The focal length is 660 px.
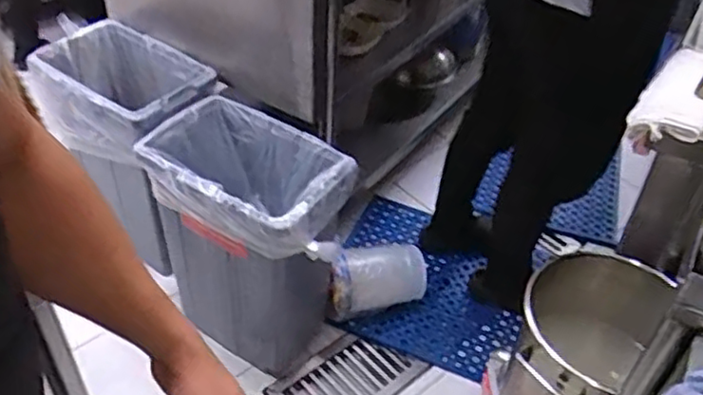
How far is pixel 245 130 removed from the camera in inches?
55.98

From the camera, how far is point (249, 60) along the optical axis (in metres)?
1.41

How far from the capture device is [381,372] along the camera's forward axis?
1587 millimetres

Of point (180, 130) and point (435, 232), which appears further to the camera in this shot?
point (435, 232)

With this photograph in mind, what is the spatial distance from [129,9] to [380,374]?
1.06 metres

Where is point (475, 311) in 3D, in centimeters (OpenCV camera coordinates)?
(32.0, 29.5, 171.0)

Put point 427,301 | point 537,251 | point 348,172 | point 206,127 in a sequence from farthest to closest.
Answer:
point 537,251
point 427,301
point 206,127
point 348,172

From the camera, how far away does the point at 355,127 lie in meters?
2.11

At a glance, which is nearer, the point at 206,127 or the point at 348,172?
the point at 348,172

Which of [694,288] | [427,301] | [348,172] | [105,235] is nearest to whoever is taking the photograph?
[105,235]

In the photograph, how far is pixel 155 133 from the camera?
132.1cm

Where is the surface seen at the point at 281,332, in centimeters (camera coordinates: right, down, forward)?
(-17.4, 33.7, 163.9)

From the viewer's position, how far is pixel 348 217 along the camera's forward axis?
6.123 feet

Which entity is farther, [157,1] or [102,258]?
[157,1]

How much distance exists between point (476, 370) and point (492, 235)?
0.51 meters

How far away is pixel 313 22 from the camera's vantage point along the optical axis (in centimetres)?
130.0

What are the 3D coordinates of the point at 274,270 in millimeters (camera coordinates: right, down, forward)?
(-192, 180, 1635)

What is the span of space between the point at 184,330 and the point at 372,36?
1387 mm

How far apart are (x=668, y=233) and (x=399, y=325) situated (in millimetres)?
663

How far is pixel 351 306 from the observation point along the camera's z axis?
159.5cm

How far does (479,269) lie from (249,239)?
0.80 m

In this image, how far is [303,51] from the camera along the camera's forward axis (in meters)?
1.34

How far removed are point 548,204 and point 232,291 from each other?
0.92 m
